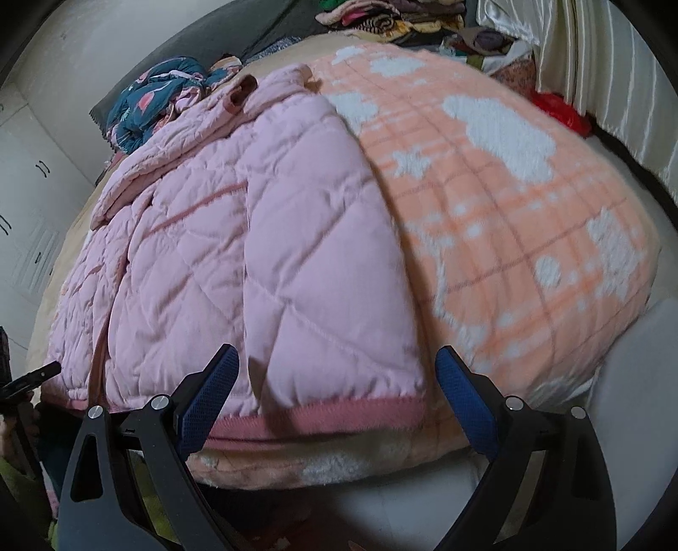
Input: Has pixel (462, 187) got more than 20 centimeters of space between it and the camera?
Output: No
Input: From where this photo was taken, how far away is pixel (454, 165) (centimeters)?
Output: 17.6 centimeters
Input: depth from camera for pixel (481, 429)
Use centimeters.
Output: 6.3 centimeters
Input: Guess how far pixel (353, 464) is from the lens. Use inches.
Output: 5.5 inches
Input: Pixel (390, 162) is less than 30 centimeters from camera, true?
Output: Yes
